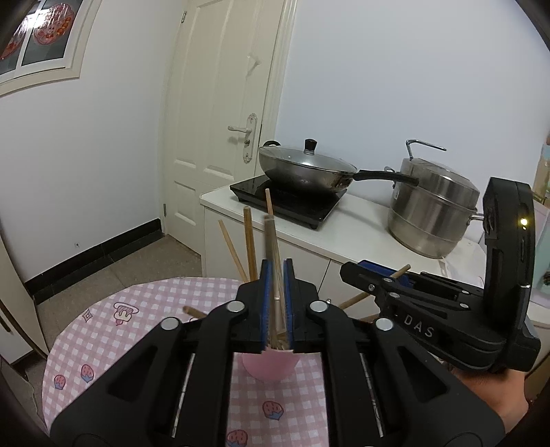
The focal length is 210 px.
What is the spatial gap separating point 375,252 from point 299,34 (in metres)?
0.940

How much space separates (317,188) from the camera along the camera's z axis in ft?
1.867

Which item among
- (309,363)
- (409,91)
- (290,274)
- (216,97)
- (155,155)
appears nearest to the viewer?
(290,274)

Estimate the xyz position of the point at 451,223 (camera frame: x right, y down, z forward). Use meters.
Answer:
(0.447, 0.030, 0.411)

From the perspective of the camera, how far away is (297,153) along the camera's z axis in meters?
0.629

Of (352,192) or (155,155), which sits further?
(155,155)

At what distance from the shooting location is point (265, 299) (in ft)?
0.271

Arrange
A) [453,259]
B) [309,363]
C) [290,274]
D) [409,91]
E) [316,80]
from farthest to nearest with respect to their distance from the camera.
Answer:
[316,80], [409,91], [453,259], [309,363], [290,274]

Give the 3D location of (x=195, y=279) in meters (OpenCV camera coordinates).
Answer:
(-0.162, 0.135, 0.388)

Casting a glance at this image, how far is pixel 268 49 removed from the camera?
79.7cm

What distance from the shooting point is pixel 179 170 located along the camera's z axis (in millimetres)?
1325

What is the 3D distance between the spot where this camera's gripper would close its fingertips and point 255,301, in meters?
0.050

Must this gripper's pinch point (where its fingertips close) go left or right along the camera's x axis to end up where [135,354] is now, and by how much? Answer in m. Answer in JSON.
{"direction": "left", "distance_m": 0.045}

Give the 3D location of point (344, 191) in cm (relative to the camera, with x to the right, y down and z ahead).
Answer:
(24.1, -7.4, 73.2)

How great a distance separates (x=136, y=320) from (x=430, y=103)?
1.069 m

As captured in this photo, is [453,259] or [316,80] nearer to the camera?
[453,259]

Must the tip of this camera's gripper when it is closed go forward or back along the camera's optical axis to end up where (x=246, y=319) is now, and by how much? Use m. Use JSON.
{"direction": "back", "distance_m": 0.059}

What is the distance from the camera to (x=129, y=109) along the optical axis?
3.443 feet

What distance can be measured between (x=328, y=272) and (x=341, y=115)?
63.0cm

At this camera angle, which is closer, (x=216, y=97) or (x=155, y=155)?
(x=216, y=97)

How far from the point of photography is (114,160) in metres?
1.100

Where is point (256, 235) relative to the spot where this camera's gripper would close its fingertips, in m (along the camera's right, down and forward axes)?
(-0.051, 0.024, 0.392)

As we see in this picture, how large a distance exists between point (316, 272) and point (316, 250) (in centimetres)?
6.1

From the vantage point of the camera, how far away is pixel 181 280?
374 mm

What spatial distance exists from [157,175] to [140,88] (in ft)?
2.279

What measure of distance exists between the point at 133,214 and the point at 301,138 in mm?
1346

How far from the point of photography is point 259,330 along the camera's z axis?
67 millimetres
